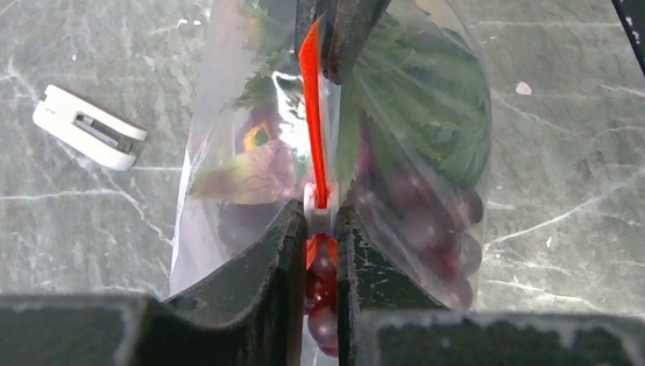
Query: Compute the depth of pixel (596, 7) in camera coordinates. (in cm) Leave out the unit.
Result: 32.3
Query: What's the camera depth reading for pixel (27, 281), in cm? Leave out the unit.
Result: 44.7
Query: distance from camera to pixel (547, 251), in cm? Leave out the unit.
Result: 31.5
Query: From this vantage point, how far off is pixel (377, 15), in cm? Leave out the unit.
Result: 11.5
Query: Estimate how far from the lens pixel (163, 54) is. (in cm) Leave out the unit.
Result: 43.5
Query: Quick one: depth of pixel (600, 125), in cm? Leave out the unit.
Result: 31.3
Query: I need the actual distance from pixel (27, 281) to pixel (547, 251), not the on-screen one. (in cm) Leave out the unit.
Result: 42.0
